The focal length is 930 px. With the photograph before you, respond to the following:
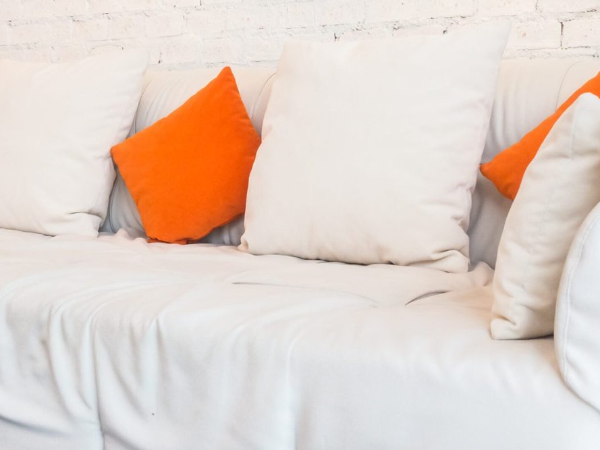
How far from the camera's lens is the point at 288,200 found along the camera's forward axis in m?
1.79

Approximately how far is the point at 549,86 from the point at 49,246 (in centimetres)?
108

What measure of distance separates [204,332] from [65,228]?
1.09 m

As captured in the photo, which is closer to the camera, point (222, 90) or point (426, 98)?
point (426, 98)

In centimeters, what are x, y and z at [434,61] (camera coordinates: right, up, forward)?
(25, 31, 176)

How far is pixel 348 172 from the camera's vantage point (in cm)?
173

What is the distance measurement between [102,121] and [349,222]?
82cm

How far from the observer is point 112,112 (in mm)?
2266

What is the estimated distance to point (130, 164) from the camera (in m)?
2.16

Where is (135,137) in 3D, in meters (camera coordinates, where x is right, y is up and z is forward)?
(-0.39, 0.21, 2.18)

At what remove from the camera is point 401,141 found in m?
1.72

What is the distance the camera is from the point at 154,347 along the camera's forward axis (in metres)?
1.23

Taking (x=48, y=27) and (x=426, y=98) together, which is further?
(x=48, y=27)

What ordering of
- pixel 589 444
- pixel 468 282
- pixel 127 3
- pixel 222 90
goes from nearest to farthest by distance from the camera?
pixel 589 444, pixel 468 282, pixel 222 90, pixel 127 3

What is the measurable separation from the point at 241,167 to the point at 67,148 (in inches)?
18.2

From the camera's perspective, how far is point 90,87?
7.42ft

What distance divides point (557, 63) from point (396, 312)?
2.88 ft

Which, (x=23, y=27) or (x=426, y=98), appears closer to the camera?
(x=426, y=98)

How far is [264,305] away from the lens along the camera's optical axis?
1278 mm

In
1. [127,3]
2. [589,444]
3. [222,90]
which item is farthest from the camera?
[127,3]

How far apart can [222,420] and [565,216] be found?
0.48 m

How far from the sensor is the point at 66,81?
2281 millimetres

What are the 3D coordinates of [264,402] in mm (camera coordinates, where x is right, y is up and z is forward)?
(-43, -214, 1116)
